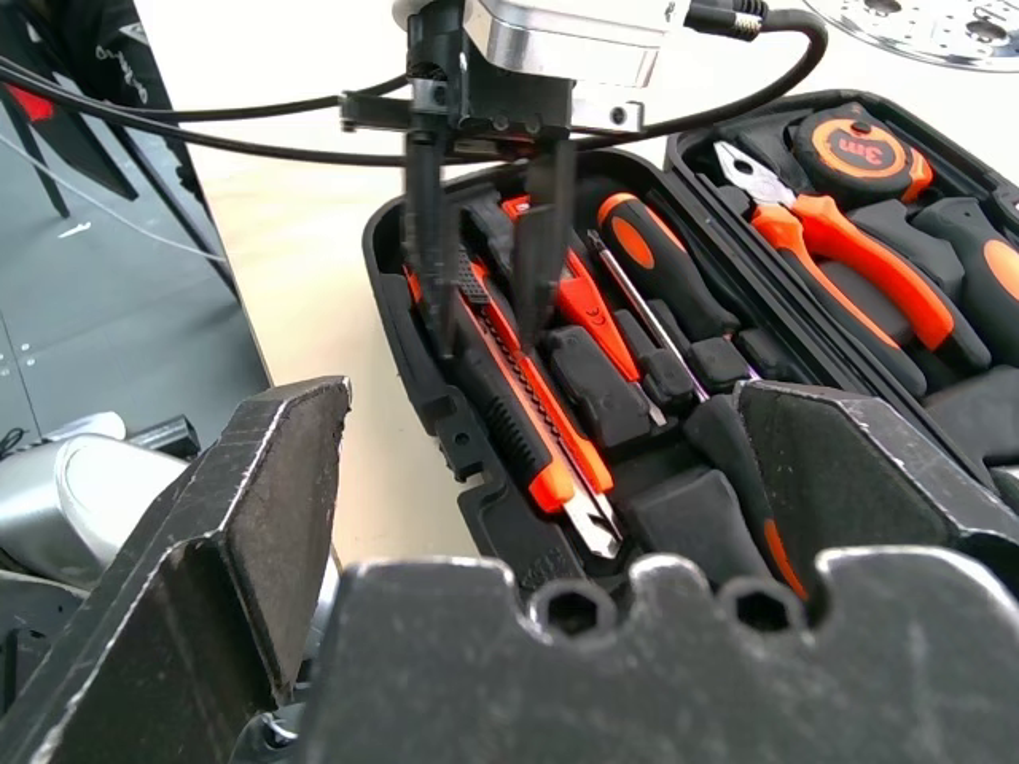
<question>Compute the depth of the screwdriver handle at (659, 266) in camera coordinates. No need to be exact.</question>
<answer>about 26 centimeters</answer>
<question>Set the gripper width for the screwdriver handle at (659, 266): how wide is it? No need to be exact.</question>
<answer>about 2 centimeters</answer>
